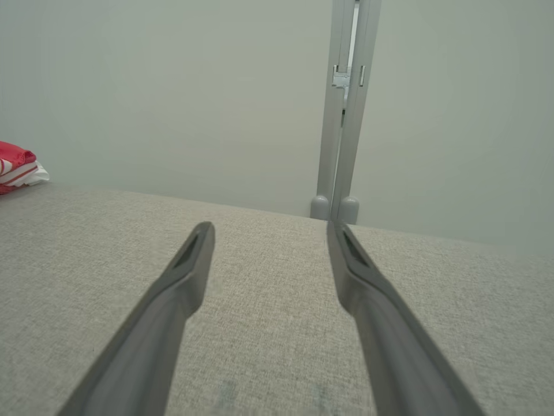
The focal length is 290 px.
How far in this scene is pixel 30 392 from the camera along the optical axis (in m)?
0.133

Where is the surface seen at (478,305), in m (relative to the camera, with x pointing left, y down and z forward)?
(-0.142, 0.069, 0.205)

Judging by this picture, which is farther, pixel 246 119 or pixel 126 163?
pixel 126 163

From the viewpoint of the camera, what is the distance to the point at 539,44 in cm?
40.1

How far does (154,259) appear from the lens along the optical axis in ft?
0.750

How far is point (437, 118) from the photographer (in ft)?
1.550

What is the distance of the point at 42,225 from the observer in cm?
26.9

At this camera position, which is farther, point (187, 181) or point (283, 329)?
point (187, 181)

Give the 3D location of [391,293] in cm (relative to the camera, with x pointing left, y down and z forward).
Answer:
(-3.1, 2.3, 7.8)

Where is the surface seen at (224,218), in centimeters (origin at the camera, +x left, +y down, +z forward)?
(5.6, 1.1, 30.1)

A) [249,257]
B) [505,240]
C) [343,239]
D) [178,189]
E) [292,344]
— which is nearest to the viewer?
[343,239]

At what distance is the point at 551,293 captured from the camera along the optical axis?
22.2cm

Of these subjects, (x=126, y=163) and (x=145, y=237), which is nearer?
(x=145, y=237)

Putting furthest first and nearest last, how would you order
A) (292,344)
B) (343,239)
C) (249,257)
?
(249,257), (292,344), (343,239)

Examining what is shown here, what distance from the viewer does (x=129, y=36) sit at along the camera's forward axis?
521mm

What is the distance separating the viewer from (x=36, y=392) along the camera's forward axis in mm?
133

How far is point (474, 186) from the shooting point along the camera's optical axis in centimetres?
50.1

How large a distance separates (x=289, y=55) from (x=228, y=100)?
0.136m

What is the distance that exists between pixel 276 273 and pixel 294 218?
3.88 inches

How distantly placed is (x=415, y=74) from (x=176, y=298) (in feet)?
1.669

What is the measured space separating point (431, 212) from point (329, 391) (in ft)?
1.565

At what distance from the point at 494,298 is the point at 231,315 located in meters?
0.191

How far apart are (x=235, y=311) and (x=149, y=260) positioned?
9.1cm
